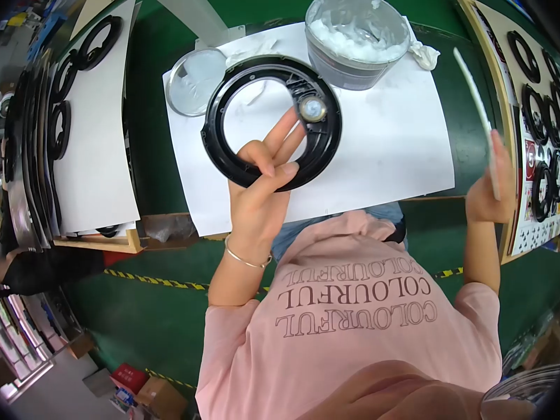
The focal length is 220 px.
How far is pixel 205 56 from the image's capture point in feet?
0.958

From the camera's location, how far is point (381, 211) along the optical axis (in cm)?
44.1

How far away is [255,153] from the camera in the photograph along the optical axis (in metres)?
0.191

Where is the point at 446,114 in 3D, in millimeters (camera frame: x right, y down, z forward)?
(289, -163, 260)

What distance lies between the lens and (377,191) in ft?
1.022

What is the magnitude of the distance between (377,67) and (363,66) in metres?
0.018

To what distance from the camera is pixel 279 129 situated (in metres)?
0.209

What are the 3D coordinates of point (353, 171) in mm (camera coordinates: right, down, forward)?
(112, -59, 311)

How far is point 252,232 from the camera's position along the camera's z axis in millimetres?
230

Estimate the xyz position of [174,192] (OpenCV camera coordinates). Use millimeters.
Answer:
(-198, -33, 371)

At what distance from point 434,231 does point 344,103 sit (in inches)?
44.50

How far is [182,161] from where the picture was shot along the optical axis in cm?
34.8

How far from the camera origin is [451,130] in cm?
26.4

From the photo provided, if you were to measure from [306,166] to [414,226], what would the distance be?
103.9 centimetres

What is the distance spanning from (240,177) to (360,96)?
0.746 feet

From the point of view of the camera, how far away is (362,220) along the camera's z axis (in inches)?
15.31

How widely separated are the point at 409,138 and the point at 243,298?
1.195ft
